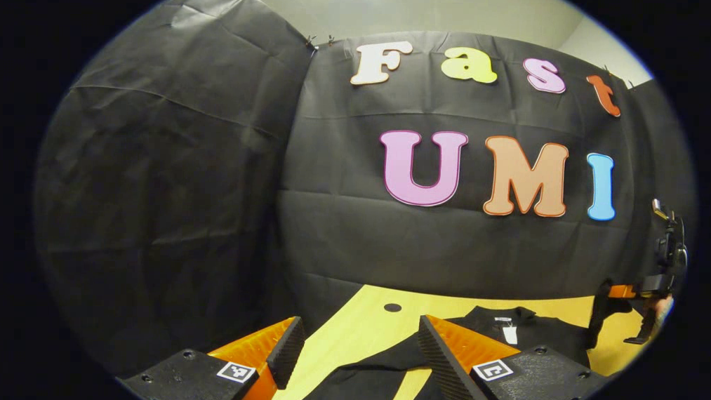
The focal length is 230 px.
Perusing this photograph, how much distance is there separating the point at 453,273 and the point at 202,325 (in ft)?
2.74

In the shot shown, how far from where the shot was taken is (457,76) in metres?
0.69

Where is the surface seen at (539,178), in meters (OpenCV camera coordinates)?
(0.623, -0.096, 0.564)

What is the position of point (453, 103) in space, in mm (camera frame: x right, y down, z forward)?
(356, -413, 698)

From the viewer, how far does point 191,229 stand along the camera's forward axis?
0.47 metres

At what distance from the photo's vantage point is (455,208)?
2.230 feet

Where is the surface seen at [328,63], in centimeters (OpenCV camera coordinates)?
(-14.5, -80.0, 93.6)

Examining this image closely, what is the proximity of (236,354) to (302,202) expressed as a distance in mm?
809

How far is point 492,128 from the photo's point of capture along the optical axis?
63.9cm

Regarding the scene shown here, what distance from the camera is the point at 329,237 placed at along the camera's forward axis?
2.681 feet

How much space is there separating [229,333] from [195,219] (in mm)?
449

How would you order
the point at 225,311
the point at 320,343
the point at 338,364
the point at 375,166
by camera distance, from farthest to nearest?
1. the point at 375,166
2. the point at 225,311
3. the point at 320,343
4. the point at 338,364

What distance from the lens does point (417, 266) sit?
714 mm

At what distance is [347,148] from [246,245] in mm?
555

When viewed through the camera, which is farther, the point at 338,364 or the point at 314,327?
the point at 314,327

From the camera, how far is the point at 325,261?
2.684 feet

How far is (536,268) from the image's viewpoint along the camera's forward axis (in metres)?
0.56

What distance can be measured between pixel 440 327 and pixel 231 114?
0.78 metres

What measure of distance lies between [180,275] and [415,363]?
23.70 inches

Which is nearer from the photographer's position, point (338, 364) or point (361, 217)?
point (338, 364)

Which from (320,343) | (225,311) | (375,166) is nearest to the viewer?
(320,343)

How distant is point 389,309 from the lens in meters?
0.53

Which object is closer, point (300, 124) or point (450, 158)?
point (450, 158)
